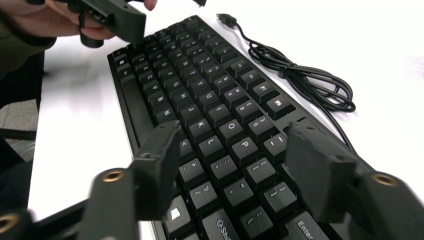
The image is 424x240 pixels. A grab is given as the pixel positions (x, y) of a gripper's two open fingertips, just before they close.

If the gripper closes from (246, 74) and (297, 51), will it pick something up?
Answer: Yes

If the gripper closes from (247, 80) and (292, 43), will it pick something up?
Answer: Yes

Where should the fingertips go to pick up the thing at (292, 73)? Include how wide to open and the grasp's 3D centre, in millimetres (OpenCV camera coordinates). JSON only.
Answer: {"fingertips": [[246, 66], [288, 51]], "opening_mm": 49, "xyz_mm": [59, -64, 228]}

